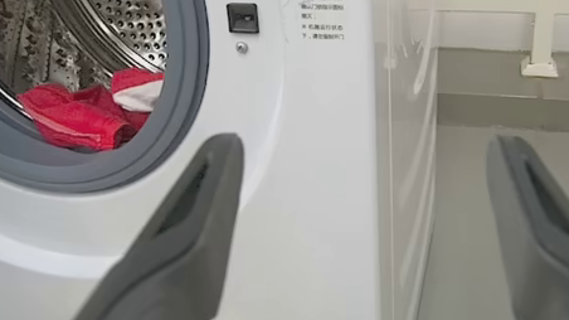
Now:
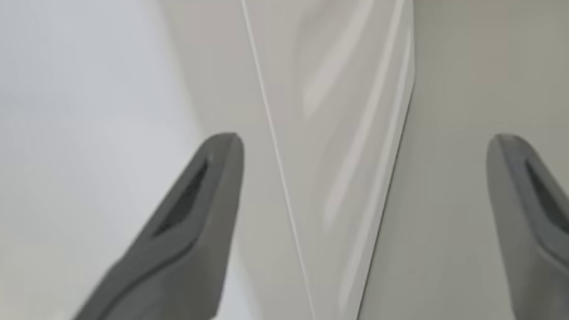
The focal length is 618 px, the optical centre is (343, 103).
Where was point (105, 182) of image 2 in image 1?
[318, 225]
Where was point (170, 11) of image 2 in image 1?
[376, 140]
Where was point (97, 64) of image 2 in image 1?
[339, 162]
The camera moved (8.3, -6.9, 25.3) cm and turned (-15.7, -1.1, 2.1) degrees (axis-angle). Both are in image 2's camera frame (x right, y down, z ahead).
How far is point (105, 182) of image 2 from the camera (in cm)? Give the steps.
Match in image 1: (318, 225)
Lens distortion: small
With the camera's turn undone = (318, 225) rotated by (15.7, 1.1, -2.1) degrees = (332, 55)
Parallax in x = 332 - 105 = 227 px
Pixels from centre = 332 - 343 = -11 px
Depth = (focal length × move right - pixels from centre × move ahead) / parallax = (618 × 8.3 - (-11) × 25.3) / 227 = (5129.4 - (-278.3)) / 227 = 5407.7 / 227 = 23.8 cm
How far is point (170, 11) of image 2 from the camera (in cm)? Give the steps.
Match in image 1: (376, 140)
Lens distortion: small
With the camera's turn undone = (376, 140) rotated by (15.7, 1.1, -2.1) degrees = (387, -33)
Parallax in x = 387 - 170 = 217 px
Pixels from centre = 387 - 343 = 44 px
Depth = (focal length × move right - pixels from centre × move ahead) / parallax = (618 × 8.3 - 44 × 25.3) / 217 = (5129.4 - 1113.2) / 217 = 4016.2 / 217 = 18.5 cm
